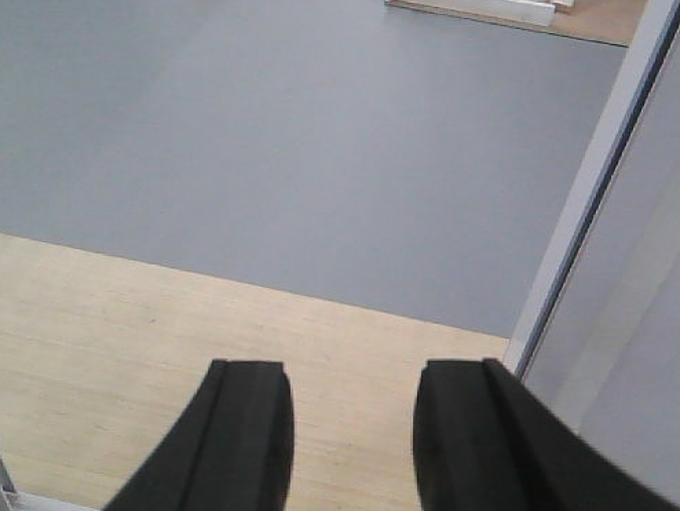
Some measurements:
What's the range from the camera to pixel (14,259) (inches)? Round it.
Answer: 57 in
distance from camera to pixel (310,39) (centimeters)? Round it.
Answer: 227 cm
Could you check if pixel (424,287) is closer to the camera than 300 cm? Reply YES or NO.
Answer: YES
